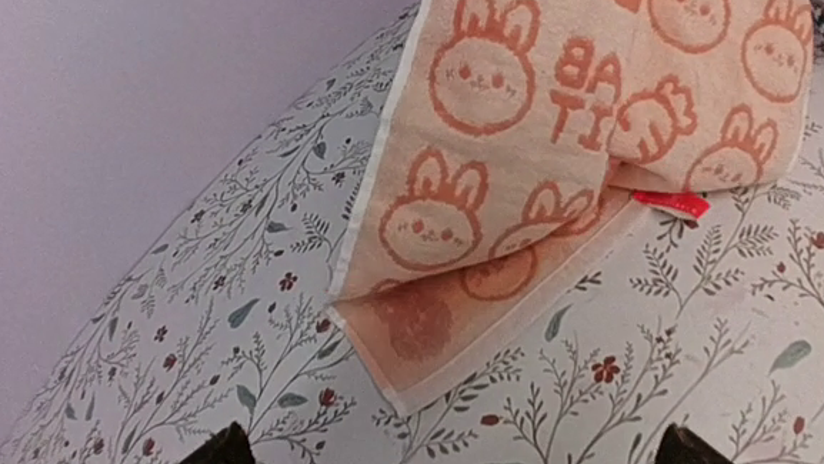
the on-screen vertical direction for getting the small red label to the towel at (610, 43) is up
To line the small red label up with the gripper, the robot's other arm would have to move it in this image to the left.
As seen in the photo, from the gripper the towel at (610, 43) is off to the right.
